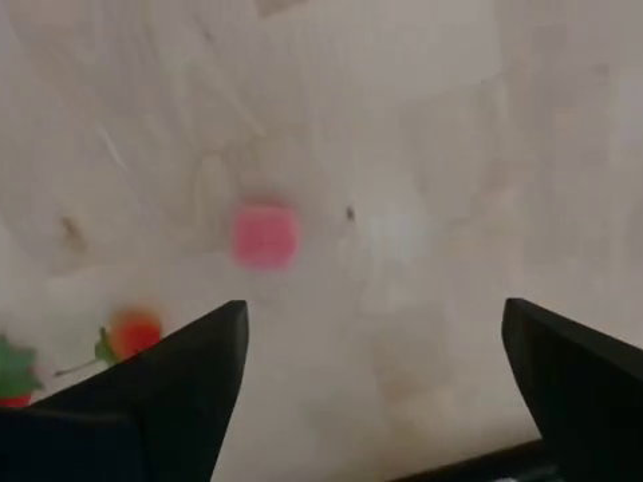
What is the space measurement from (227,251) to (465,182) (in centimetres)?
12.2

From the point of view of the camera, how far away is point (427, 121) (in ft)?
0.647

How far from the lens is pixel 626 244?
0.233 m

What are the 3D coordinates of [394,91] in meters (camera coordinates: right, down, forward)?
(0.032, -0.066, 0.191)

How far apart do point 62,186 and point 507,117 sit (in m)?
0.206

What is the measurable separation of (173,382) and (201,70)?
0.149 metres

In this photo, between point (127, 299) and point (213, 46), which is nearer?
point (213, 46)

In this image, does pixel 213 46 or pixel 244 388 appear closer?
pixel 213 46

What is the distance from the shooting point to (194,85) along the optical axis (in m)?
0.183

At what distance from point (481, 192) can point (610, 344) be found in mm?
146

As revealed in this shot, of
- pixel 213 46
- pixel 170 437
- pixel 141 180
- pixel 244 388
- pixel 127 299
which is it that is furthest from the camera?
pixel 244 388

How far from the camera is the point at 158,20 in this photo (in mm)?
172

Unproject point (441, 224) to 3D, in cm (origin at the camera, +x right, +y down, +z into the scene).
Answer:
(6.1, -0.9, 21.9)

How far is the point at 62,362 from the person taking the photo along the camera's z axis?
23.4cm

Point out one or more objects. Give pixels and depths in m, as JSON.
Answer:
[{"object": "pink fruit", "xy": [264, 234], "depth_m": 0.214}]

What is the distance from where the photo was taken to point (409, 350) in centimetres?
25.1

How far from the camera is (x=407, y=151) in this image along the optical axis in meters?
0.202

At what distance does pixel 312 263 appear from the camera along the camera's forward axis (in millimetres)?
223
